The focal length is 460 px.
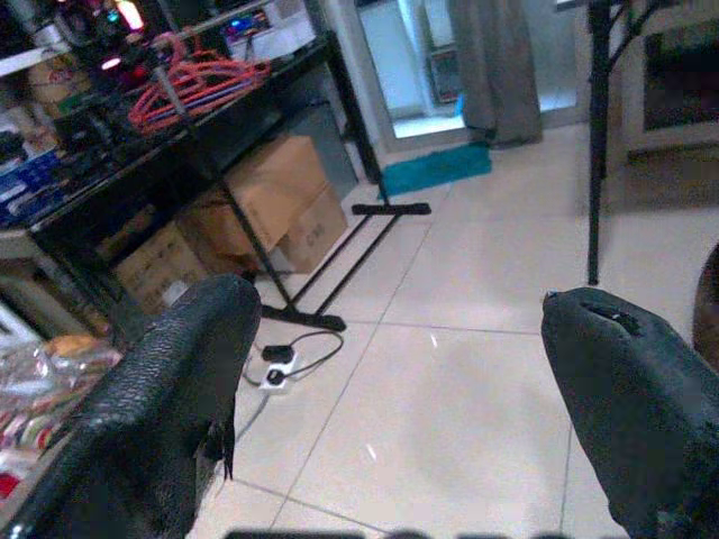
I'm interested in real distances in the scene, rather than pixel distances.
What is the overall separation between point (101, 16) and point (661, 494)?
5.211ft

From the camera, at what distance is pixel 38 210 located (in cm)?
95.1

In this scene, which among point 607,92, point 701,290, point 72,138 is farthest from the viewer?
point 72,138

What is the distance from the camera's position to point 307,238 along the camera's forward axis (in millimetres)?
1566

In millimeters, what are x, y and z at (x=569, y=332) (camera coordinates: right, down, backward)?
(39, 13, -88)

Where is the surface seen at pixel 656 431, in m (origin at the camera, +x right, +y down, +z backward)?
(0.042, 0.024, -0.065)

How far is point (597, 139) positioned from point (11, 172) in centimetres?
138.6

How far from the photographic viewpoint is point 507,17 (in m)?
1.541

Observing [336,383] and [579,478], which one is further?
[336,383]

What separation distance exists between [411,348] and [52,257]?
2.760ft

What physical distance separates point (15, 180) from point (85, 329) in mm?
415

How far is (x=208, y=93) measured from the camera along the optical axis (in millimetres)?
1107

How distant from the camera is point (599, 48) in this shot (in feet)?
2.815

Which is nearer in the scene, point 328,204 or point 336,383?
point 336,383

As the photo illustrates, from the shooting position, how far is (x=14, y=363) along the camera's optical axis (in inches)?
37.90

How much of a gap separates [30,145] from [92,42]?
34.8 cm

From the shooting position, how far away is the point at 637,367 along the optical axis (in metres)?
0.069

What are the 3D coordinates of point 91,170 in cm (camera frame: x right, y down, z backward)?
(-65.3, -23.3, -107.0)

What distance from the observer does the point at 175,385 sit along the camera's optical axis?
0.210 ft

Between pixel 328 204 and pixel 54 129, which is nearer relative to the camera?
pixel 54 129

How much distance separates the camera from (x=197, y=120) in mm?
1169

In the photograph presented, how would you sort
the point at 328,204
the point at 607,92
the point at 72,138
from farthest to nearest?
the point at 328,204, the point at 72,138, the point at 607,92

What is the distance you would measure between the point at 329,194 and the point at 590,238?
35.87 inches
